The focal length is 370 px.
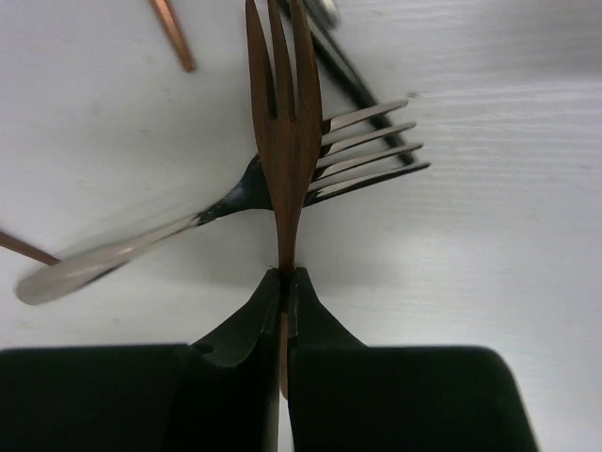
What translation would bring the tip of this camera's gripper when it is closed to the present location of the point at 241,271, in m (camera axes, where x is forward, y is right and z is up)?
(0.006, -0.021, 0.001)

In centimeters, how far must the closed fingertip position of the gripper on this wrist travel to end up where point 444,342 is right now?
7.2

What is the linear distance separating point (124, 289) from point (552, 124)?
0.587 feet

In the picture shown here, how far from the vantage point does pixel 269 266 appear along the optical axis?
6.00 inches

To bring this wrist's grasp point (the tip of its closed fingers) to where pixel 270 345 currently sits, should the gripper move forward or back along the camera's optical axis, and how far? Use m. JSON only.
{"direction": "back", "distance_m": 0.071}

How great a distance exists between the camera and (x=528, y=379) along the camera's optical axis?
16.0 centimetres

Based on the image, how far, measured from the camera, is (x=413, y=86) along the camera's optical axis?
0.115 m

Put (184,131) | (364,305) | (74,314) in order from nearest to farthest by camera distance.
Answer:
(184,131), (364,305), (74,314)

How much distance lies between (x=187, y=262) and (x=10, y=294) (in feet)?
0.327

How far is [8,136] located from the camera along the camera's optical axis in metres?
0.143

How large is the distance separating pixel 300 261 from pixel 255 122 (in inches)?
2.25

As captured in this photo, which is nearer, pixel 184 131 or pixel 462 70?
pixel 462 70

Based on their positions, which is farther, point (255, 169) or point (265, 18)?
point (255, 169)

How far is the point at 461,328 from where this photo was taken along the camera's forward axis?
15.3 cm

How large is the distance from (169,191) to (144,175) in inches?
0.44

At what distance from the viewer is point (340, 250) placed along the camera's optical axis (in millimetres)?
145

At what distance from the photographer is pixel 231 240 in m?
0.149

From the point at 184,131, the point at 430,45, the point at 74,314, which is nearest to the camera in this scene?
the point at 430,45

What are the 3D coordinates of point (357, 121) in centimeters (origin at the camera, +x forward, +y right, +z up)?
(12.1, 1.8, 3.5)

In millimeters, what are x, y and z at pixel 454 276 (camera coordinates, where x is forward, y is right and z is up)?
(143, 59, -18)

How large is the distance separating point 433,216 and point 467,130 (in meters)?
0.031

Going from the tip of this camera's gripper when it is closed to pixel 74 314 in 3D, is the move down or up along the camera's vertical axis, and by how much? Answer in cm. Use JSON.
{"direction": "down", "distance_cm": 2.3}

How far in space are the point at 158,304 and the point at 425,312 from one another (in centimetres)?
11.8

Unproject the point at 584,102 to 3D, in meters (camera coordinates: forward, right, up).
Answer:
(0.111, 0.085, 0.038)

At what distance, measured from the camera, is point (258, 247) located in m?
0.149

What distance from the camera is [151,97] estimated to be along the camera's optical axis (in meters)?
0.128

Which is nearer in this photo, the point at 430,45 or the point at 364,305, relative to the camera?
the point at 430,45
